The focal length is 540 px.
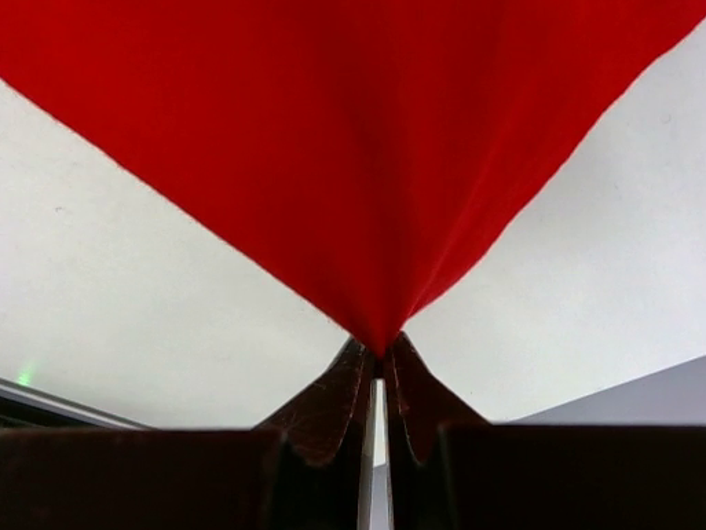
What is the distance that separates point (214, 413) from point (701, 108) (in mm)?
286

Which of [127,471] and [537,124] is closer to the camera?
[127,471]

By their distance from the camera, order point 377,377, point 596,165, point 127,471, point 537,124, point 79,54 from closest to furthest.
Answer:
point 127,471 < point 377,377 < point 79,54 < point 537,124 < point 596,165

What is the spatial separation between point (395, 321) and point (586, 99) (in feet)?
0.303

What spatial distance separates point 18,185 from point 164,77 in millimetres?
69

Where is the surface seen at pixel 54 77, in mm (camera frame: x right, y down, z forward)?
(-78, -49, 144)

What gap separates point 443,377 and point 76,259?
203 millimetres

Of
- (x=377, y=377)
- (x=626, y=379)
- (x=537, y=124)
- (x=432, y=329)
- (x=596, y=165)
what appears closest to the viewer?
(x=377, y=377)

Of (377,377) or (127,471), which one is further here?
(377,377)

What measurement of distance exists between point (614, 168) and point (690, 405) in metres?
0.270

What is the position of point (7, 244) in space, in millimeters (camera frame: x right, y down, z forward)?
(-123, -7, 197)

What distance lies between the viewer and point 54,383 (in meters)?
0.279

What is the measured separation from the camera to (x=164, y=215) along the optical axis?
0.193 metres

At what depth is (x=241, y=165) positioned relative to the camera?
0.164 m

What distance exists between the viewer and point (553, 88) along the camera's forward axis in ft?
0.507

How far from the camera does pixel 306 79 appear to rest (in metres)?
0.146

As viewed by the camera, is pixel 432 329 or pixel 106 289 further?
pixel 432 329

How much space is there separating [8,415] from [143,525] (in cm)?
30.6

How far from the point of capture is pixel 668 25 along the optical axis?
148mm

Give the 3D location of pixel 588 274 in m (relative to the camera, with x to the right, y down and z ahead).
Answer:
(0.109, 0.004, 0.246)

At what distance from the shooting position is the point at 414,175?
15.8 centimetres

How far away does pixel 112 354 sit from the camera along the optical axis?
26.2 centimetres

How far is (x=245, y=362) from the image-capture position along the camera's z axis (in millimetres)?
280
